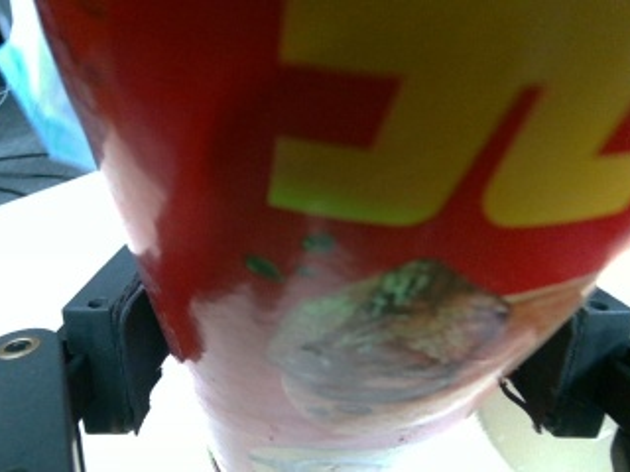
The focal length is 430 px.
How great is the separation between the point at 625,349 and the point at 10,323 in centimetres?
41.4

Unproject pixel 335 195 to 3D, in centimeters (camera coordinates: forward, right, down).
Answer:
(3.8, 0.2, -0.4)

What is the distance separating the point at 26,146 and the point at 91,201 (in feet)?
4.512

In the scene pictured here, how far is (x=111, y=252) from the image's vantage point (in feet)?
1.335

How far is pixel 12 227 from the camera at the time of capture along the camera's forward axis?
16.42 inches

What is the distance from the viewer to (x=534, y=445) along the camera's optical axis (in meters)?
0.307

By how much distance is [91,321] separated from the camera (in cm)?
6.6

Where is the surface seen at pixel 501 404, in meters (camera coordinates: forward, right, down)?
(0.327, 0.138, 0.126)

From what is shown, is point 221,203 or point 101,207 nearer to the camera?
point 221,203

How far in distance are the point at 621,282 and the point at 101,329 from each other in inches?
19.70

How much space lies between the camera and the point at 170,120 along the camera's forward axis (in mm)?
36

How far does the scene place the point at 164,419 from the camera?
30.6 centimetres

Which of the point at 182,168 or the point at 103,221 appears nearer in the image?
the point at 182,168

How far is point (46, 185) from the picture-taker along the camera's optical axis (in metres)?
1.386

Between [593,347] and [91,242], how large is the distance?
0.432 m

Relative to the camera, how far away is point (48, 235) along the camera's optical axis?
0.414 m

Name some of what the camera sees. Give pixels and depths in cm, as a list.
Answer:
- can (380, 195): 3.8 cm

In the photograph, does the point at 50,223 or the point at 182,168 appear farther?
the point at 50,223
